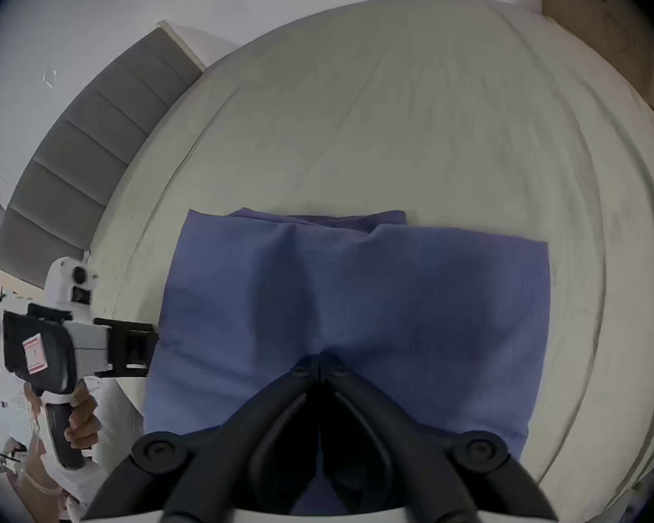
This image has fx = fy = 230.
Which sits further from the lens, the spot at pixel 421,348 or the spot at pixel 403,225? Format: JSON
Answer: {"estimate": "spot at pixel 403,225"}
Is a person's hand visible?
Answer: Yes, a hand is visible at the lower left.
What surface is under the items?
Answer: A bed-like surface with a pale cover
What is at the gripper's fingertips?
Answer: Folded blue-purple fabric
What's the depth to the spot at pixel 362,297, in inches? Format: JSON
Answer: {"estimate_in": 4.6}
